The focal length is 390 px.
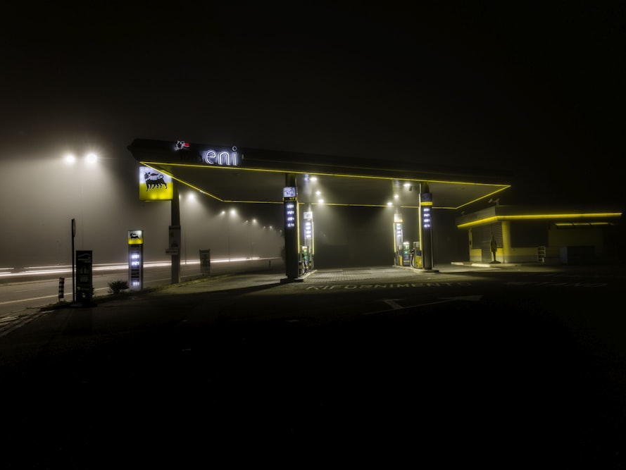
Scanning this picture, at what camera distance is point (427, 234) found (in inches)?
1092

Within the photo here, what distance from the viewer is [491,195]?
33.5 m

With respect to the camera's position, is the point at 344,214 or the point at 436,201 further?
the point at 344,214

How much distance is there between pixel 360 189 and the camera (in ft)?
98.0

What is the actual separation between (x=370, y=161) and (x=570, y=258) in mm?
20733

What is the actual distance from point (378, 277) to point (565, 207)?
74.7ft

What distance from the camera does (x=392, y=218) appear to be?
46.6 metres

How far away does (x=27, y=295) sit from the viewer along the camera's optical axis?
836 inches

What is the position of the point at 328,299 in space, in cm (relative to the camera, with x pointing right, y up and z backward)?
(54, -226, -1373)

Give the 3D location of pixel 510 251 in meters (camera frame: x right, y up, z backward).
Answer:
(18.11, -1.49, -35.95)

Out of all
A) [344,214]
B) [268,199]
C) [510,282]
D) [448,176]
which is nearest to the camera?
[510,282]

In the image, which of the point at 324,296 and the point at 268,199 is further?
the point at 268,199

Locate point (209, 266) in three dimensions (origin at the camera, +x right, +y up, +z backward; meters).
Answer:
(-7.88, -2.36, -30.05)

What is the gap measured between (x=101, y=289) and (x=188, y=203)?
14775 millimetres

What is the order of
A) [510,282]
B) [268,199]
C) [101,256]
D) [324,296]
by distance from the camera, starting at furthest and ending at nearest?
1. [101,256]
2. [268,199]
3. [510,282]
4. [324,296]

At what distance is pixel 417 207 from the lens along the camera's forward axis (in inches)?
1727

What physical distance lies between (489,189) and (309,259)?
606 inches

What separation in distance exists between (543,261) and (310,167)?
2506cm

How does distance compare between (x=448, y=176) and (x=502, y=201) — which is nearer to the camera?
(x=448, y=176)

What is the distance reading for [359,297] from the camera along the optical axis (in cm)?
1408

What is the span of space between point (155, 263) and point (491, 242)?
210ft

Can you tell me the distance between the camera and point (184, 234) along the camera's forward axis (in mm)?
47933

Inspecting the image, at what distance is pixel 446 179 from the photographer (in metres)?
26.0
